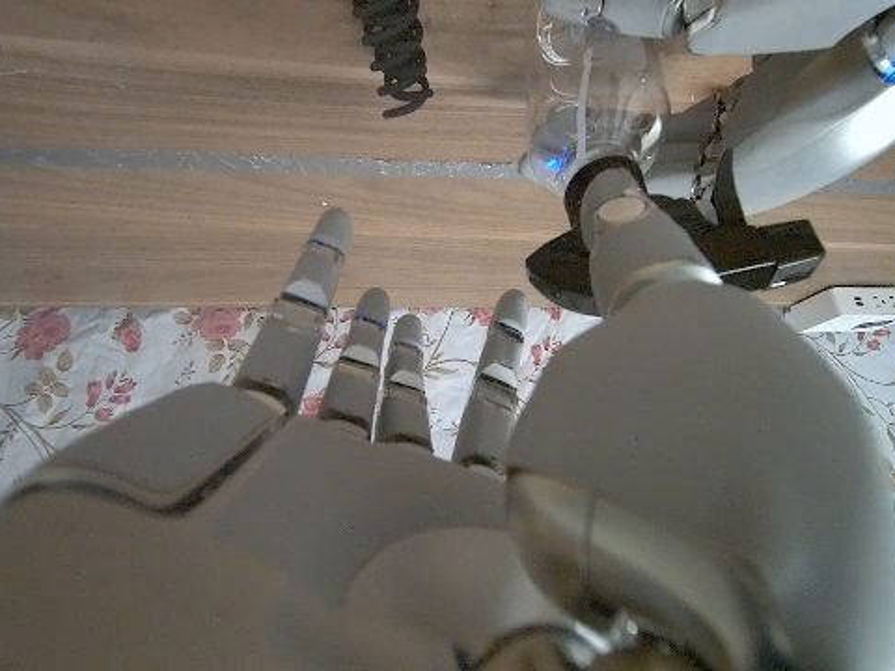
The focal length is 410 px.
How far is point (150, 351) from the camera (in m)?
0.541
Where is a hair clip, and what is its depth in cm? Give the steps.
Position in the image: (388, 45)
Opposite edges: (373, 59), (424, 51)
Span in pixels = sqrt((424 - 373)^2 + (59 - 51)^2) = 52 px
True span: about 2.7 cm
Depth = focal length * true span / span in pixels = 410 * 2.7 / 52 = 21.3 cm
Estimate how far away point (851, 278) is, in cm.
60.8
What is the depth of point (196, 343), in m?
0.552
